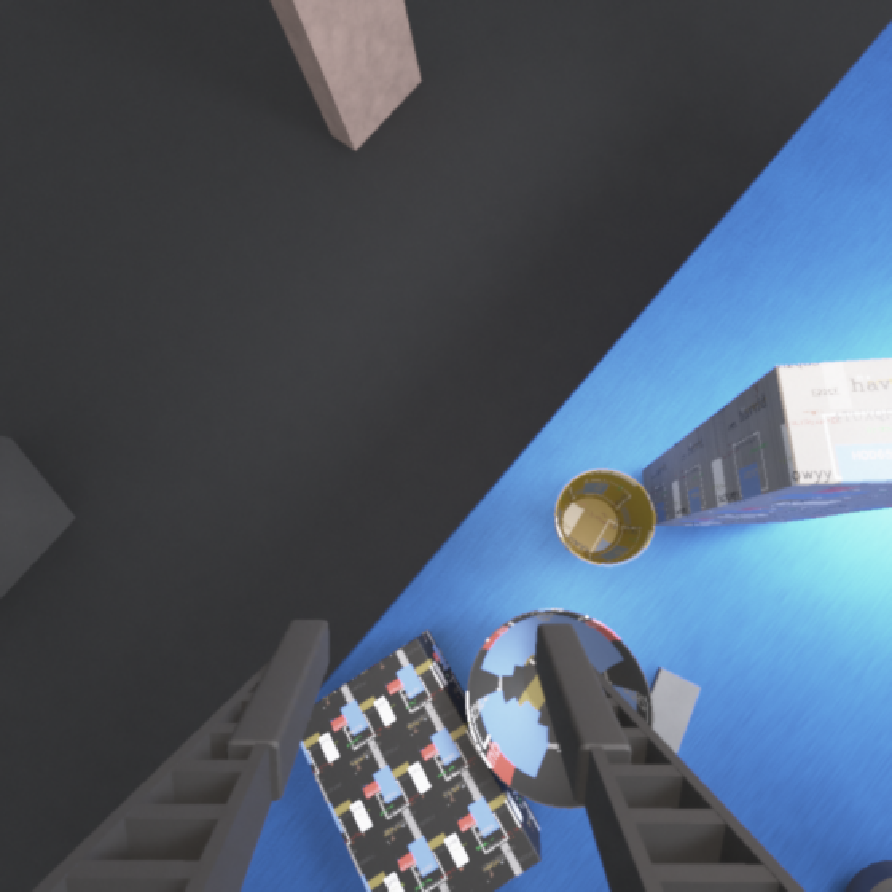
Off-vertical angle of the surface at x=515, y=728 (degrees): 37
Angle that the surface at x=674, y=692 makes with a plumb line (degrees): 90
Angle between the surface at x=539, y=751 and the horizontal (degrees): 55
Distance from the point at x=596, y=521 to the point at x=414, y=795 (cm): 26
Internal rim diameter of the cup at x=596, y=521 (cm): 7
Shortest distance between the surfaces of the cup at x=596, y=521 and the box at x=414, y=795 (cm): 14
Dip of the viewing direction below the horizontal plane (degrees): 74
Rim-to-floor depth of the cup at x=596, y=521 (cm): 8
